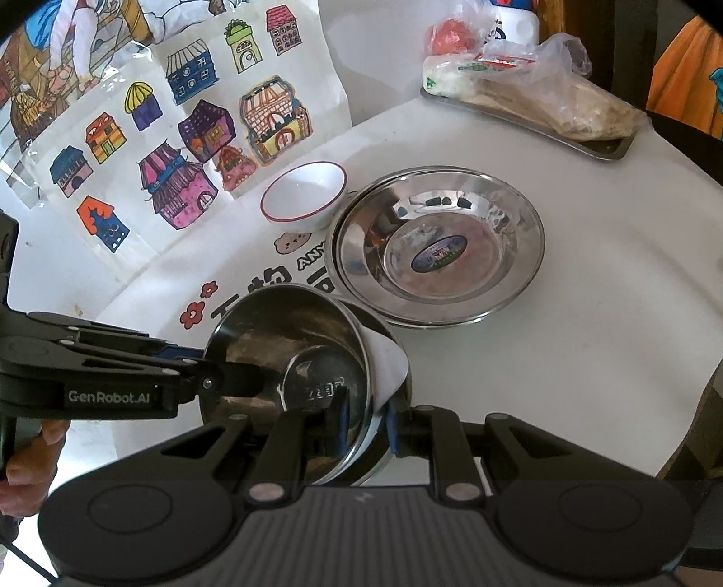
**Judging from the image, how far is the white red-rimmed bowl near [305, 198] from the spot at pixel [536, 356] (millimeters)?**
Approximately 267 mm

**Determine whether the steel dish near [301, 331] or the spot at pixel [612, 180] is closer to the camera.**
The steel dish near [301, 331]

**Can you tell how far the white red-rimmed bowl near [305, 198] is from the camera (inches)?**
Approximately 13.2 in

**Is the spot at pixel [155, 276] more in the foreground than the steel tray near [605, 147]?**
No

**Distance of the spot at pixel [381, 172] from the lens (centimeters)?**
Approximately 34.7 cm

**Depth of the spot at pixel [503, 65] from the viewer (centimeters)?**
Approximately 30.9 cm

